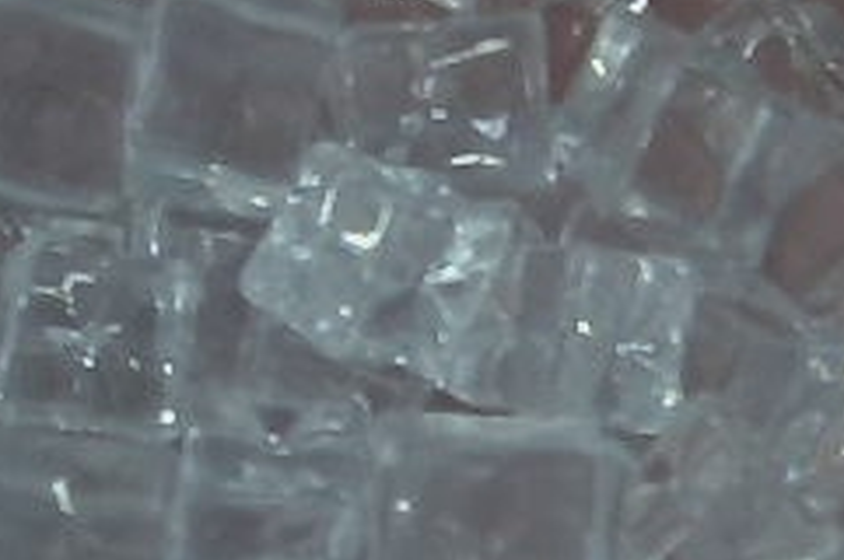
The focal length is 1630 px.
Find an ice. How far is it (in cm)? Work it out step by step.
Position in the image: (495, 509)
Opposite edges: (371, 527), (612, 539)
Span in pixels = √((612 - 371)² + (539 - 527)²) = 241 px
Physical span ≈ 2.4 cm
Depth = focal length · physical span / span in pixels = 1630 · 2.4 / 241 = 16.2 cm
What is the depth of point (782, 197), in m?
0.192
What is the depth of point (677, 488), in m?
0.169
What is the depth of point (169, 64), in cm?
18.8
